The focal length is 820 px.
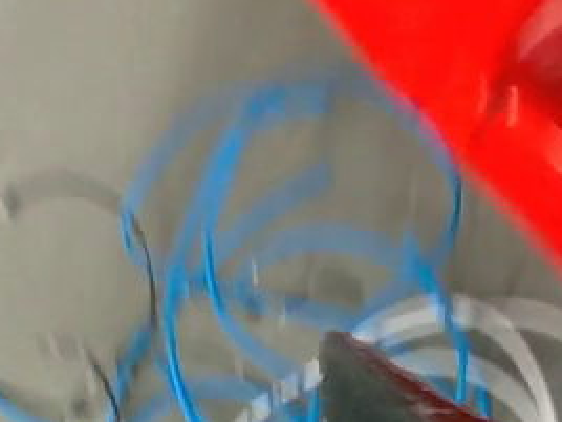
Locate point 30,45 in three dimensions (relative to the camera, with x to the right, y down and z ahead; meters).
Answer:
(-0.093, -0.062, 0.298)

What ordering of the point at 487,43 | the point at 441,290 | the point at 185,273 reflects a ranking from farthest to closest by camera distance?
the point at 185,273
the point at 441,290
the point at 487,43

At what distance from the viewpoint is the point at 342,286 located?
250 mm

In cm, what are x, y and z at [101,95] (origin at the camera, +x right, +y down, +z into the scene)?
(-6.3, -4.1, 28.5)

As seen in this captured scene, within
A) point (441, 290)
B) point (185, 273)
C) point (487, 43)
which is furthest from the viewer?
point (185, 273)

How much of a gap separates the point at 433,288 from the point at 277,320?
0.157ft

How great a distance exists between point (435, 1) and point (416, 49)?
15 mm

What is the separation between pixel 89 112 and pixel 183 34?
0.145 feet

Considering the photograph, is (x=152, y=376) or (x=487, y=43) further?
(x=152, y=376)

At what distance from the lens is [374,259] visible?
247 millimetres

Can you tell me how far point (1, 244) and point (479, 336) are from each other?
17.2 cm

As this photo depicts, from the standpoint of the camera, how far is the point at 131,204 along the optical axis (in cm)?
27.9

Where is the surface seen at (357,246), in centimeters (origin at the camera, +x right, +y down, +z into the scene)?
(2.2, 1.1, 24.9)

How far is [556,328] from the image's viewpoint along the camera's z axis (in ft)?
0.75

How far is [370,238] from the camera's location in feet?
0.81

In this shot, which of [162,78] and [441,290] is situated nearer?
[441,290]

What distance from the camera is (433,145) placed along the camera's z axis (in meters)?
0.24

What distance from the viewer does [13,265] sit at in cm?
29.6

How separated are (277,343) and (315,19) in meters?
0.10

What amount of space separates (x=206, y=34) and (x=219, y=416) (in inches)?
4.88

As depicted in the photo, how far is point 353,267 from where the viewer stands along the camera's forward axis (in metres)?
0.25

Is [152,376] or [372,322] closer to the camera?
[372,322]

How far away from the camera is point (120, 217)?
0.918 feet
